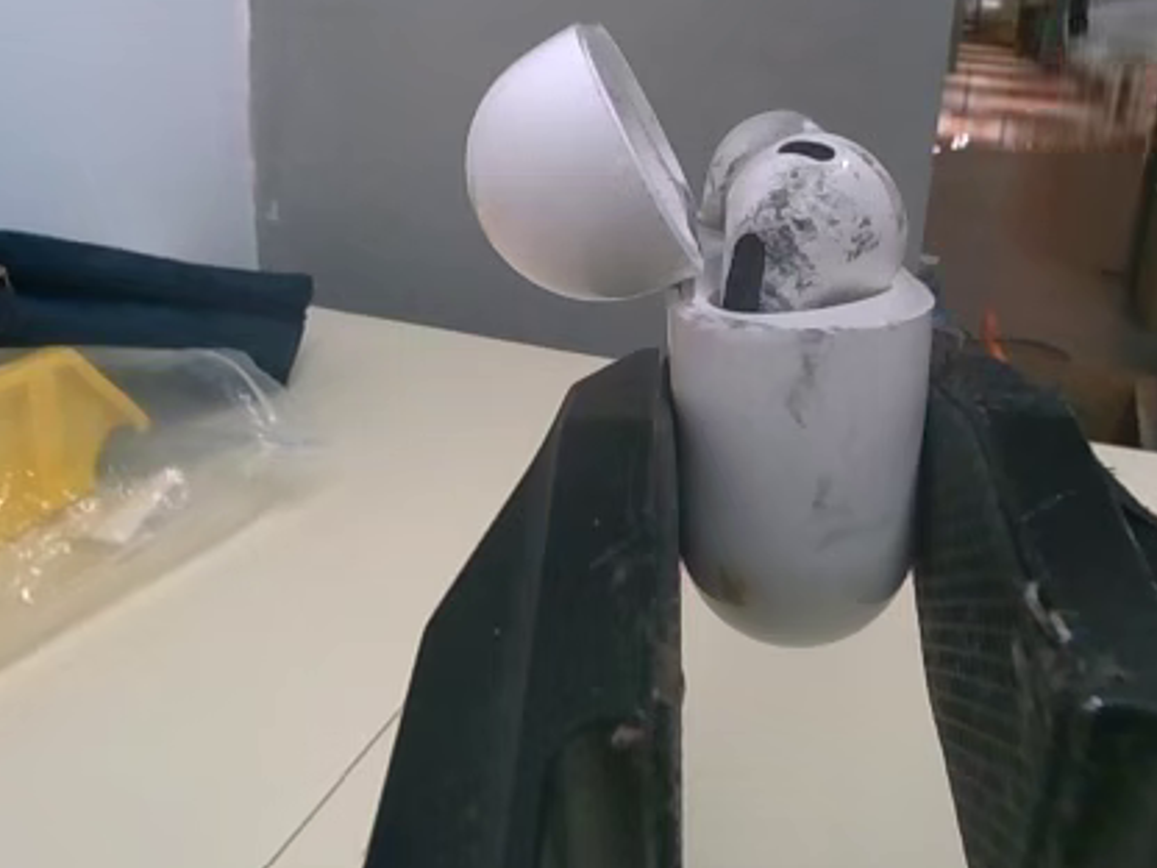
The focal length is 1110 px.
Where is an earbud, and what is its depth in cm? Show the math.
Pixel: (816, 204)
Endpoints: (724, 221), (905, 221)
Size in pixels = 905 - 724 = 181 px
Physical size ~ 1.3 cm
Distance from the camera = focal length * physical size / size in pixels = 1110 * 1.3 / 181 = 8.0 cm
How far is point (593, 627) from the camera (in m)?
0.063
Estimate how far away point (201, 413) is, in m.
0.506
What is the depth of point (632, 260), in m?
0.084
